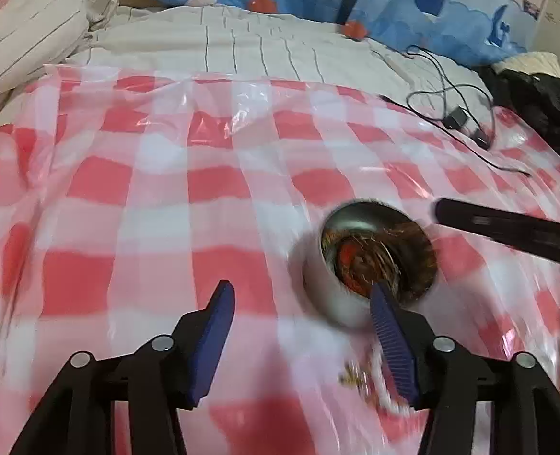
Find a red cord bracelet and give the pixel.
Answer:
(351, 257)

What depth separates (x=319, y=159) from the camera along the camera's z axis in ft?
1.093

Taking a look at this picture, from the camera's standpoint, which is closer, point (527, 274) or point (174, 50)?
point (527, 274)

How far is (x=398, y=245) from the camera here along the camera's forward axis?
0.237m

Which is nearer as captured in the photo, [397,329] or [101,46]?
[397,329]

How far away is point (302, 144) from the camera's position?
13.64 inches

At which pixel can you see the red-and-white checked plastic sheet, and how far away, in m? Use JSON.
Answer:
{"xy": [149, 235], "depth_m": 0.209}

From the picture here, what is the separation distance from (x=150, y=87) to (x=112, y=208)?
204 millimetres

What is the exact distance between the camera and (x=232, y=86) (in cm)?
36.9

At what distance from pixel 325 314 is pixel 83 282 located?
0.172m

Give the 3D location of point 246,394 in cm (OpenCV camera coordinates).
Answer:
(-2.0, 9.4, 14.6)

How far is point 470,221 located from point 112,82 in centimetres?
42.6

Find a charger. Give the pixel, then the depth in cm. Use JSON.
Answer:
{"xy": [461, 120], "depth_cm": 56.0}

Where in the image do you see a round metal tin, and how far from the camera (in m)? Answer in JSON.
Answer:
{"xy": [341, 297], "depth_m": 0.188}

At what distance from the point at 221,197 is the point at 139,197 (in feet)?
0.244

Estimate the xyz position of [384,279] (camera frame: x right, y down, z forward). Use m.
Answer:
(0.079, 0.040, 0.212)

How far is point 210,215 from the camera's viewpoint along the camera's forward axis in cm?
23.5

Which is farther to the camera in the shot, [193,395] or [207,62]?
[207,62]

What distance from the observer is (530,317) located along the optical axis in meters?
0.212

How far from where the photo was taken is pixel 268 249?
0.230 metres

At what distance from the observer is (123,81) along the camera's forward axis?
1.070ft
